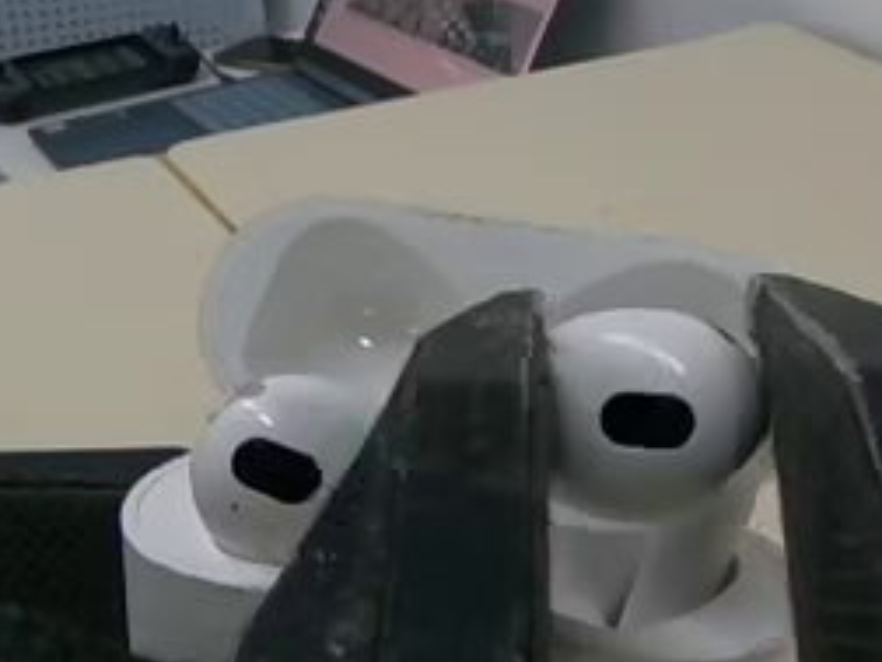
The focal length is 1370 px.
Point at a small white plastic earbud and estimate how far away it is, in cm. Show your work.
Position in the image: (278, 450)
Endpoints: (215, 540), (322, 380)
Span in the image = sqrt((322 - 215)^2 + (540 - 380)^2) = 192 px
True span: about 1.5 cm
Depth = focal length * true span / span in the image = 1370 * 1.5 / 192 = 10.7 cm
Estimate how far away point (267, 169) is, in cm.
66.1
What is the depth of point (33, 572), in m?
0.137
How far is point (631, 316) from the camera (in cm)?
9.5
